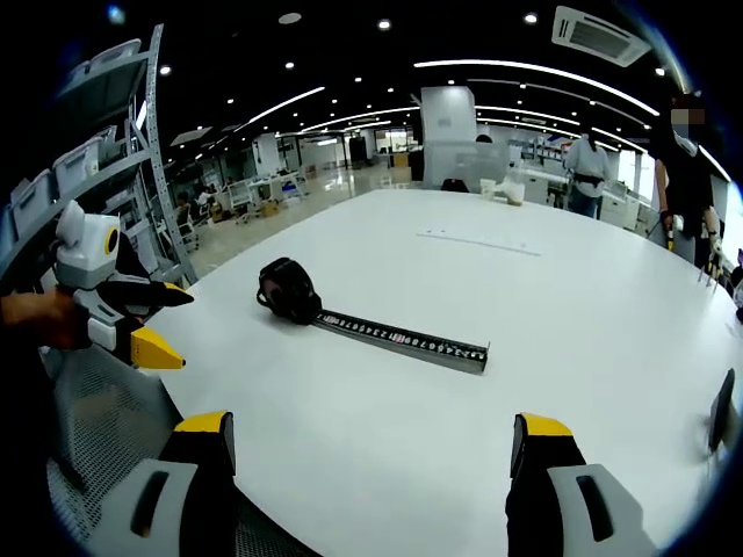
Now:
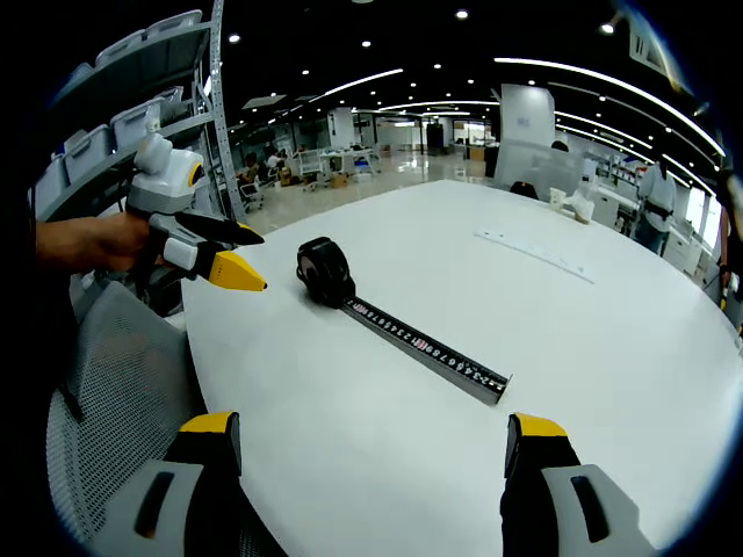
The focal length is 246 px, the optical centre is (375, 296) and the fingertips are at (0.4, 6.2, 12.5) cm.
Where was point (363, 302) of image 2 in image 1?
[333, 313]
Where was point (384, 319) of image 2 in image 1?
[357, 324]
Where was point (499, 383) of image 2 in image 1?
[480, 352]
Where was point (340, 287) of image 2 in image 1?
[307, 303]
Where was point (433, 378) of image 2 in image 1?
[417, 365]
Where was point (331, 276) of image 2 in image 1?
[297, 293]
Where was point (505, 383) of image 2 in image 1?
[485, 351]
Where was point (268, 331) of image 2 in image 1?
[243, 357]
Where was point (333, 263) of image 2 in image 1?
[298, 281]
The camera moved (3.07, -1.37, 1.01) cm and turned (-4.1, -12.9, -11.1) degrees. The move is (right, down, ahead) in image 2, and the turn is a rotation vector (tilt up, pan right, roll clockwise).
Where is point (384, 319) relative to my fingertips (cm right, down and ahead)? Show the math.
In image 1: (357, 324)
Lens distortion: small
Corrected for the turn = (357, 324) rotated by (4.1, 12.9, 11.1) degrees = (409, 308)
Parallax in x = 409 − 384 = 25 px
Pixels from centre = 409 − 375 = 34 px
Depth = (focal length × move right − pixels from centre × move ahead) ÷ parallax = (246 × 3.07 − 34 × 1.01) ÷ 25 = (755.22 − 34.34) ÷ 25 = 720.88 ÷ 25 = 28.8 cm
Right of the camera = (x − centre x) × depth ÷ focal length = (384 − 375) × 28.8 ÷ 246 = 1.1 cm
Down from the camera = (y − centre y) × depth ÷ focal length = (319 − 296) × 28.8 ÷ 246 = 2.7 cm
Offset = (right, down, depth) − fingertips = (1.1, 2.7, 28.8) − (0.4, 6.2, 12.5) = (0.7, -3.5, 16.3) cm
Between the fingers? no
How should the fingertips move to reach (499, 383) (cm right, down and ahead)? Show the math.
In image 1: (480, 352)
Lens distortion: too large to triangulate
Depth ≈ 20.3 cm
Right of the camera ≈ 11.8 cm
Down from the camera ≈ 8.3 cm
Offset = (right, down, depth) − fingertips = (11.8, 8.3, 20.3) − (0.4, 6.2, 12.5) = (11.4, 2.1, 7.8) cm
Between the fingers? no
